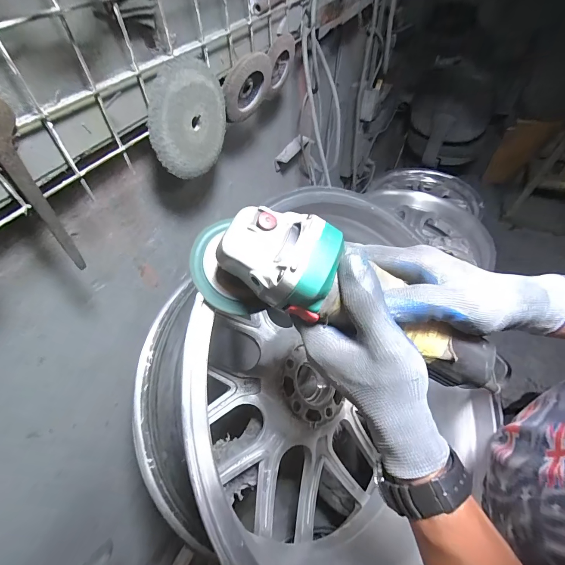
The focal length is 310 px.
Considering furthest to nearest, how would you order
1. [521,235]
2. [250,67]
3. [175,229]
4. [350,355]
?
[521,235] > [175,229] > [250,67] > [350,355]

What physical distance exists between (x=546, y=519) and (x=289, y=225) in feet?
0.921

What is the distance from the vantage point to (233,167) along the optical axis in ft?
1.888

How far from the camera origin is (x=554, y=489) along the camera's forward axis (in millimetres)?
224

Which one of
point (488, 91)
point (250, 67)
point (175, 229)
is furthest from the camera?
point (488, 91)

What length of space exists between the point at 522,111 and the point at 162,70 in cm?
172.0

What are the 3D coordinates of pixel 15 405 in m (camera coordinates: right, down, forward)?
(-0.310, 0.143, 0.358)

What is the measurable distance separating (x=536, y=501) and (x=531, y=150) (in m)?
1.916

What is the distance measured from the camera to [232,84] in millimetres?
400

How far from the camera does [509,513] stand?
0.917 ft

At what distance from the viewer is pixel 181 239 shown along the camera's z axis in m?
0.531

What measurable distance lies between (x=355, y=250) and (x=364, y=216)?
0.247 metres

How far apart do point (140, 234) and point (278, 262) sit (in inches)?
11.90

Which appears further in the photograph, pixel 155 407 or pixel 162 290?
pixel 162 290

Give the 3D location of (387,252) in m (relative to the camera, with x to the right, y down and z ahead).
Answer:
(0.088, -0.025, 0.259)

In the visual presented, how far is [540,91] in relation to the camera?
1321 mm

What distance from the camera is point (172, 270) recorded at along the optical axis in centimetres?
53.8

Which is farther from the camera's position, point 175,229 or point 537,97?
point 537,97

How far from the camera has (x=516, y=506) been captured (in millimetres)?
267

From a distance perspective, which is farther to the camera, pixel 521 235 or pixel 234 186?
pixel 521 235

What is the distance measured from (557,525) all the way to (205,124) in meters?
0.495

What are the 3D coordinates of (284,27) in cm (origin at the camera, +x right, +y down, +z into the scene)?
(0.4, -40.0, 48.5)

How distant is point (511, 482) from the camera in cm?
28.6
